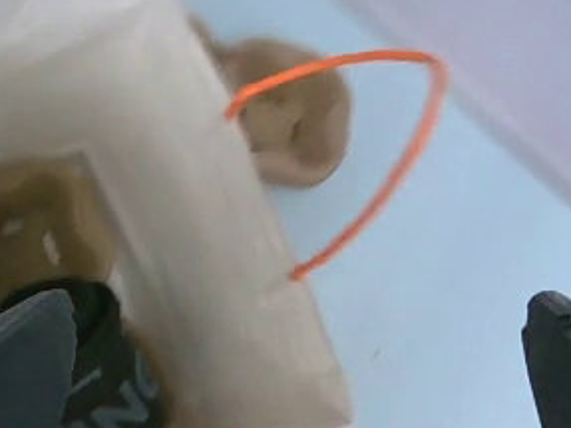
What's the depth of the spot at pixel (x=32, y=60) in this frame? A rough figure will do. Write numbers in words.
thirty-seven centimetres
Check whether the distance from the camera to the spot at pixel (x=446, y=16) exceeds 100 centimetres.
no
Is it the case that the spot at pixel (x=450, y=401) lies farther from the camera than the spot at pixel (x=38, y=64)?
yes
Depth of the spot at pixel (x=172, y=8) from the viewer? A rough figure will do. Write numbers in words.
thirty-five centimetres
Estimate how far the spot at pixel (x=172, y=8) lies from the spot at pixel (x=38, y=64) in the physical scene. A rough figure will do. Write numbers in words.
seven centimetres
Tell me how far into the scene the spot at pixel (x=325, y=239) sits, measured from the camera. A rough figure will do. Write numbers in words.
sixty-three centimetres
